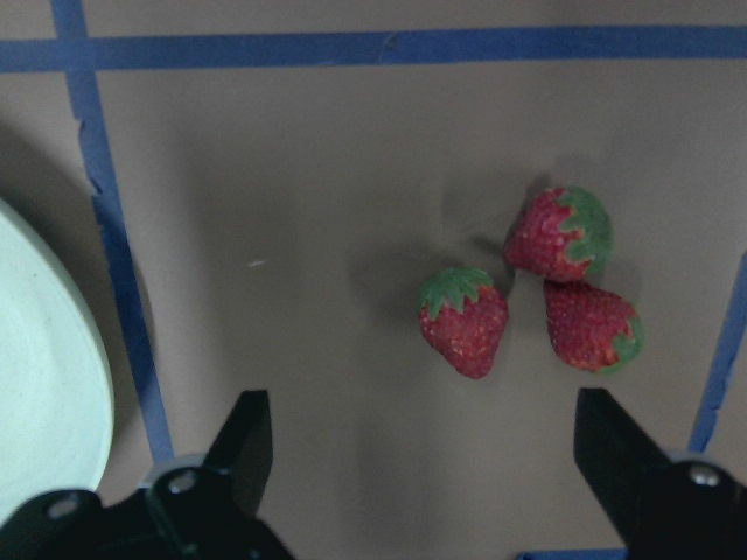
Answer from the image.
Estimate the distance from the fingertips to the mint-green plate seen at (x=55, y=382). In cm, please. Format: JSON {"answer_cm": 14.6}
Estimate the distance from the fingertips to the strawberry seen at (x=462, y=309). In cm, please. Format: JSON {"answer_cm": 3.9}
